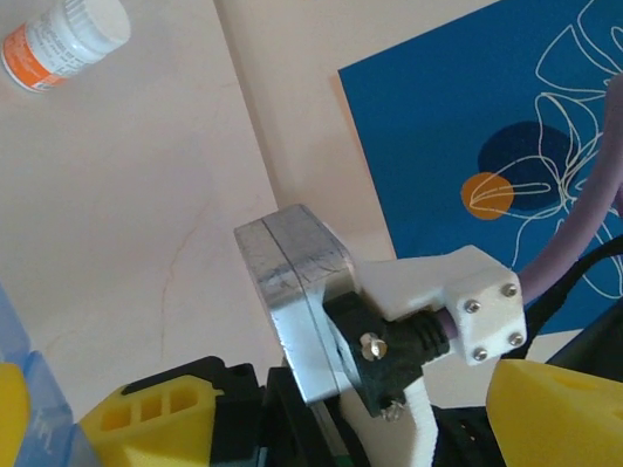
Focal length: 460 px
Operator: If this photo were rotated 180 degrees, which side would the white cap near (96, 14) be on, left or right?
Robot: Right
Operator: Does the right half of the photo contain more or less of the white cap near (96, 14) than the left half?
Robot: Less
